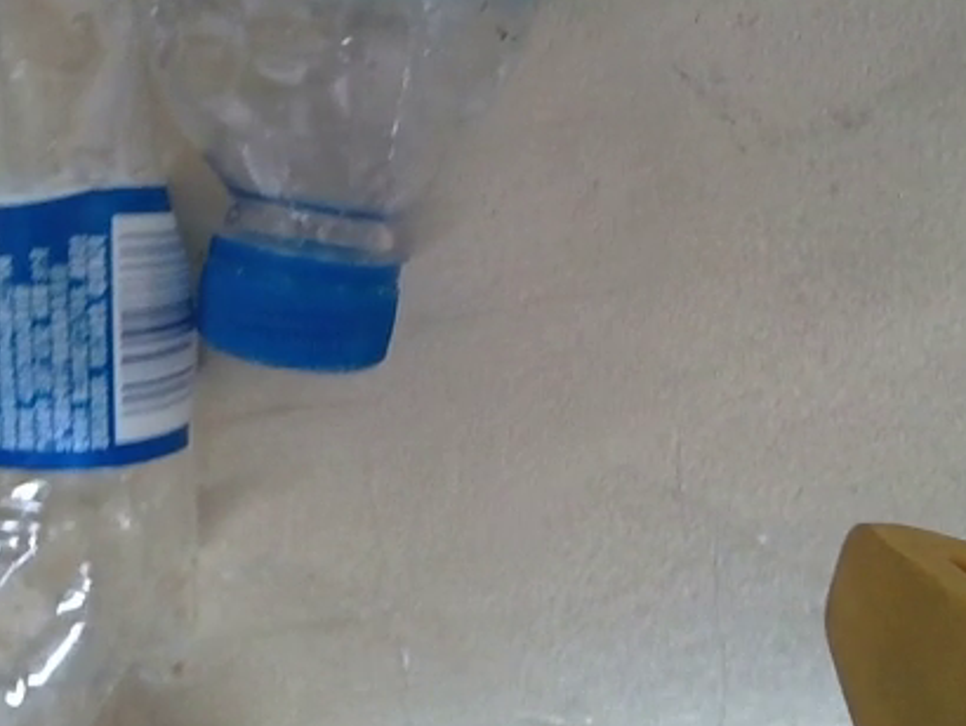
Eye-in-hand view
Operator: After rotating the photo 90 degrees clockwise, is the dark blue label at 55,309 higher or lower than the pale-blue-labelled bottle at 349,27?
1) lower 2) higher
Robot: 2
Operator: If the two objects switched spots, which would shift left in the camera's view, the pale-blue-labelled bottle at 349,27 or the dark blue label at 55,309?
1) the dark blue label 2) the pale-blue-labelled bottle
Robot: 2
